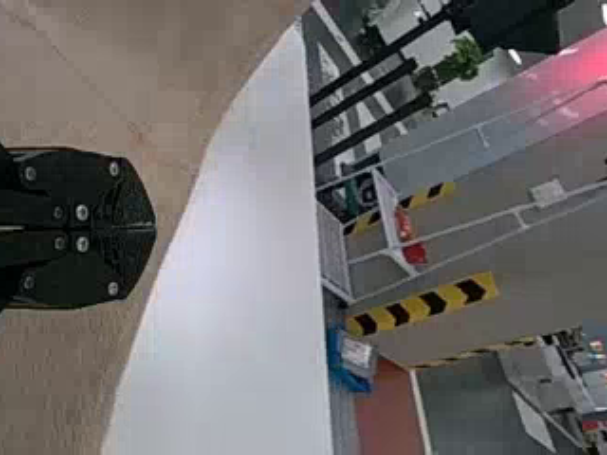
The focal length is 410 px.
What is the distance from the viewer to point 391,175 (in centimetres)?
256.3

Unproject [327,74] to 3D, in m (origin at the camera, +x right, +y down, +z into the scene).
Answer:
(0.242, -1.585, 4.269)

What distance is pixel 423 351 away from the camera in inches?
98.58

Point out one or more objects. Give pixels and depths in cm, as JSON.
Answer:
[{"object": "towel", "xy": [27, 378], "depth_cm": 19.8}]

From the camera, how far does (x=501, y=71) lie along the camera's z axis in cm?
883.3

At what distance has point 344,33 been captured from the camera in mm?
5976

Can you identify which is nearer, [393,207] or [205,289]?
[205,289]

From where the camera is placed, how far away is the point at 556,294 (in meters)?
2.012

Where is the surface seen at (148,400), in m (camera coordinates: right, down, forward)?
(-0.092, 0.103, 0.241)

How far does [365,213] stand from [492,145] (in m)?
0.812

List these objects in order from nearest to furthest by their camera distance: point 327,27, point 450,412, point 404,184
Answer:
point 404,184, point 450,412, point 327,27

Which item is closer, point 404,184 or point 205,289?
point 205,289

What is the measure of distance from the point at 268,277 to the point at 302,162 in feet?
0.723

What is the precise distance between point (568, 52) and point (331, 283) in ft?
6.117

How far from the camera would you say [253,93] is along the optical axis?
0.528m

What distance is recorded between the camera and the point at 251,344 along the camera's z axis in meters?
0.333

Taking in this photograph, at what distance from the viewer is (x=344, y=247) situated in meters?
2.524

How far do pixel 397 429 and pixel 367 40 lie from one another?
6.368 meters
